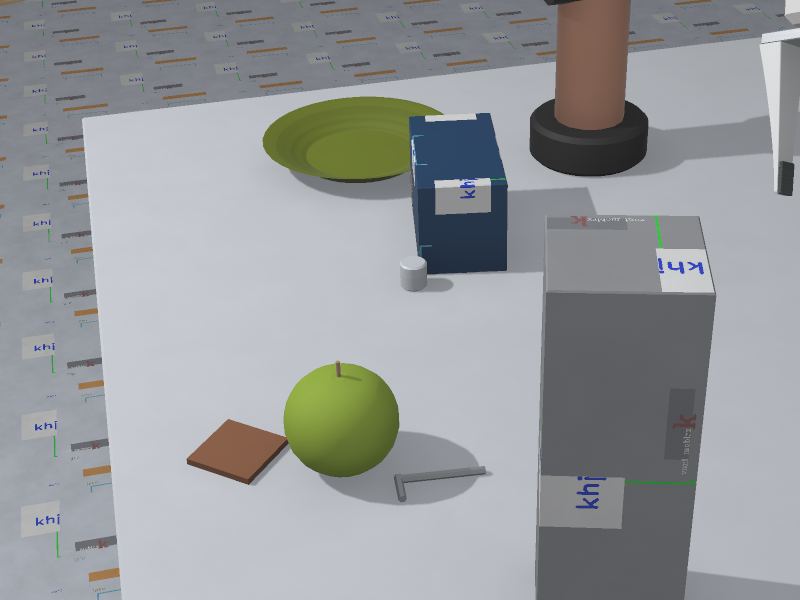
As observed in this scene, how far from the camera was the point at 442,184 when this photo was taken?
0.989m

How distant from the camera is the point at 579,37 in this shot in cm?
111.1

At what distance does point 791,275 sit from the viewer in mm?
1008

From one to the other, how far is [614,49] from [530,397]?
0.362 metres

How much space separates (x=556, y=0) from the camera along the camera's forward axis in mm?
1087

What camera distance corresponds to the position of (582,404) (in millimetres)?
612

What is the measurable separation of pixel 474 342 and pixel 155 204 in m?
0.334

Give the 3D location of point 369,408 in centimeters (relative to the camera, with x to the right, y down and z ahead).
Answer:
(-1.8, 6.3, 79.3)

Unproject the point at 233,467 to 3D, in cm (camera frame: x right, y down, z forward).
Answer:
(-10.0, 10.1, 82.9)

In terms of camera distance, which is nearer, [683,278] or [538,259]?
[683,278]

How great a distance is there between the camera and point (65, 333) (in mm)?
2569

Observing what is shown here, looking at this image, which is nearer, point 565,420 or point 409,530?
point 565,420

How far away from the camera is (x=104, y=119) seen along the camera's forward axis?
4.214ft

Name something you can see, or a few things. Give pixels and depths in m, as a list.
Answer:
- cylinder (413, 273): 0.995 m
- hex key (433, 476): 0.818 m

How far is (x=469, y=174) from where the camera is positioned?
3.284ft

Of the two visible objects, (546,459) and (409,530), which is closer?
(546,459)

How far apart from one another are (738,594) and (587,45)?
52.6cm

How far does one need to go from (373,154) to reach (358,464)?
0.453 m
